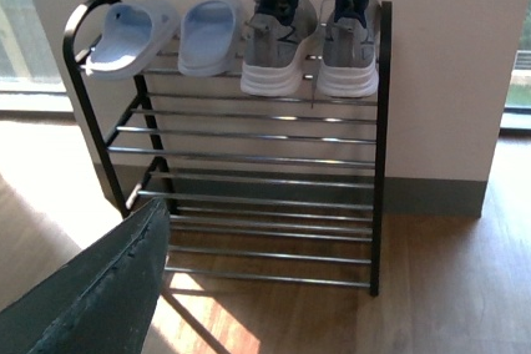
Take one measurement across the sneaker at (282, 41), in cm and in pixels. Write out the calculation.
True size ≈ 8.9 cm
Endpoints: (248, 33), (307, 48)
Apparent size = √((307 - 248)² + (48 - 33)²) = 61 px
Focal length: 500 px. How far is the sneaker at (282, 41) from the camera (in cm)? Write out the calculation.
Depth = focal length · true size / apparent size = 500 · 8.9 / 61 = 73.0 cm
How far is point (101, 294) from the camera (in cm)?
7.4
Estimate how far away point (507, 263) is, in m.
1.033
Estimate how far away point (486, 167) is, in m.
1.028
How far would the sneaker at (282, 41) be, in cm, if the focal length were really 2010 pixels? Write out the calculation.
Depth = focal length · true size / apparent size = 2010 · 8.9 / 61 = 293.3 cm
